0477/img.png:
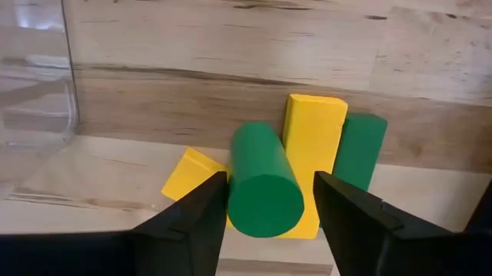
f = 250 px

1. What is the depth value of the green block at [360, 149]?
13.6 cm
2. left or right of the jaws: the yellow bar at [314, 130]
right
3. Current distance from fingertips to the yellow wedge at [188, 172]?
5.5 cm
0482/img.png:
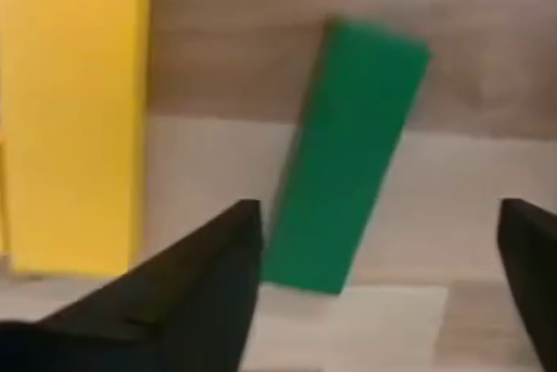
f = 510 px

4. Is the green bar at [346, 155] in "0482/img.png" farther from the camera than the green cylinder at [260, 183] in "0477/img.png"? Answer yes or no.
yes
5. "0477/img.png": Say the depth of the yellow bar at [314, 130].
13.0 cm
